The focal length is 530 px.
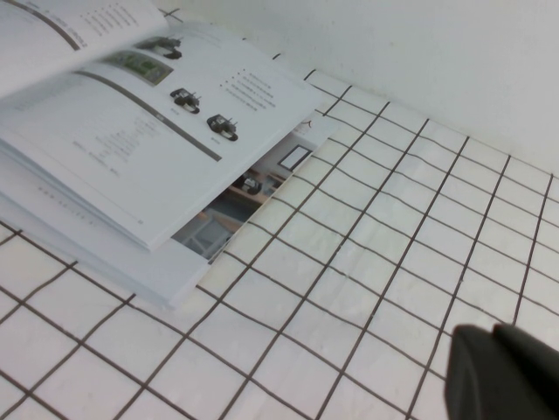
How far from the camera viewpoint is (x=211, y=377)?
329 mm

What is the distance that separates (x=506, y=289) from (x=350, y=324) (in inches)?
6.00

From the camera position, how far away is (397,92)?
61.2 cm

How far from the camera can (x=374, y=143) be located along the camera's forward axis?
0.553 m

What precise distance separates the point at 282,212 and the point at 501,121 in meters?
0.287

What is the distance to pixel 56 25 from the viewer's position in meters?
0.517

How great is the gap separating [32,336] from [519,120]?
0.504 m

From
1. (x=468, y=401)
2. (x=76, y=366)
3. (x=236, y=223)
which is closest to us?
(x=468, y=401)

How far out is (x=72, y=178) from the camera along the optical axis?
0.392 m

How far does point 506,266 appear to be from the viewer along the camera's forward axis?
466 mm

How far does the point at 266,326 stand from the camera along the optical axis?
36.5 cm

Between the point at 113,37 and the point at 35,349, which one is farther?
the point at 113,37

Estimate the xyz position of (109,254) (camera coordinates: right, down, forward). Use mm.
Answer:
(-117, 23, 370)

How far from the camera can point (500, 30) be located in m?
0.520

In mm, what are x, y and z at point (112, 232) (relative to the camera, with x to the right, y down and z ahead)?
(-119, 8, 383)

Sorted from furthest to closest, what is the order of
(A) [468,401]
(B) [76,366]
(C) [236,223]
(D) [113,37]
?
(D) [113,37]
(C) [236,223]
(B) [76,366]
(A) [468,401]

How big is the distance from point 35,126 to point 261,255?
20.1 centimetres

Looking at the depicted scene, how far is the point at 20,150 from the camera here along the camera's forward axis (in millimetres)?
391

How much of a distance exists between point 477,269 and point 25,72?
16.96 inches

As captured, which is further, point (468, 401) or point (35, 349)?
point (35, 349)

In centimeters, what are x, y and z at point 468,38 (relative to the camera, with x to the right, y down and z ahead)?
(19.2, -18.5, 53.8)

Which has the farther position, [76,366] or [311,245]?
[311,245]

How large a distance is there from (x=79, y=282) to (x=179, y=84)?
23.4cm
